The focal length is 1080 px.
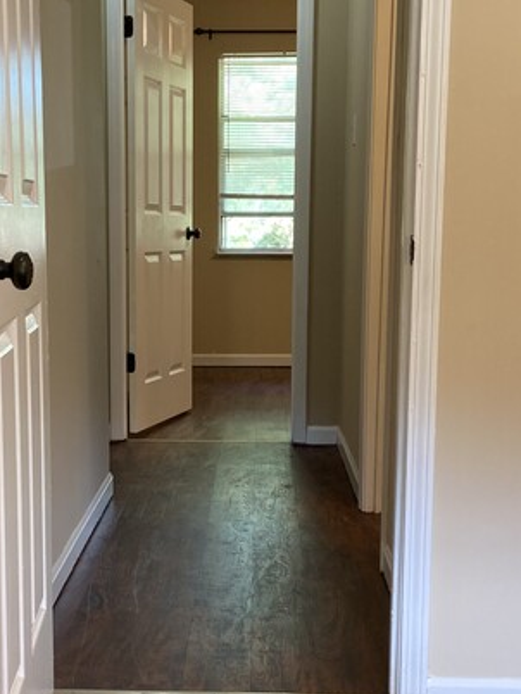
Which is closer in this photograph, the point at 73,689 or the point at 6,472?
the point at 6,472

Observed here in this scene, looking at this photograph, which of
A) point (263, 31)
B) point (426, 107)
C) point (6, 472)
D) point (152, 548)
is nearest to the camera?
point (6, 472)

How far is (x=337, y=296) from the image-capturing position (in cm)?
475

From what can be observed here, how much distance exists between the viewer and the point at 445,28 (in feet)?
6.91

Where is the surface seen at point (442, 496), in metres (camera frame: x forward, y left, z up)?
(2.21, -0.37, -0.30)

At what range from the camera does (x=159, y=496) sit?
387 centimetres

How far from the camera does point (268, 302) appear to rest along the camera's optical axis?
696 centimetres

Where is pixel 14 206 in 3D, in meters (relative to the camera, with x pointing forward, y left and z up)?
(1.72, 0.40, 0.23)

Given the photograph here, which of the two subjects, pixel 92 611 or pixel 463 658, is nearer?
pixel 463 658

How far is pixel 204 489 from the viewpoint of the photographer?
13.1ft

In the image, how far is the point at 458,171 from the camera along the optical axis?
7.03 feet

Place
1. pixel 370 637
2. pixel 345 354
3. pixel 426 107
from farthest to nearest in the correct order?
pixel 345 354 > pixel 370 637 > pixel 426 107

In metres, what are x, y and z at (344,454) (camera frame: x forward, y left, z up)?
(4.49, -0.34, -0.45)

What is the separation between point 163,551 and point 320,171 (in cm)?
211

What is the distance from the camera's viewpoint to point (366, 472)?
12.4 feet

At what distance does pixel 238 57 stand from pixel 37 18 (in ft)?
16.0

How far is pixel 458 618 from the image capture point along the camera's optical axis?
7.30 ft

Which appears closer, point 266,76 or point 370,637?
point 370,637

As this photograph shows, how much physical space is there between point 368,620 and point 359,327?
146cm

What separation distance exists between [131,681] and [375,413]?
1648mm

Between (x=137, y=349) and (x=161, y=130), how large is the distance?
3.47 feet

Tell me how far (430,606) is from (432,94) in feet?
3.35

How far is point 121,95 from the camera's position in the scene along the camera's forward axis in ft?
15.4
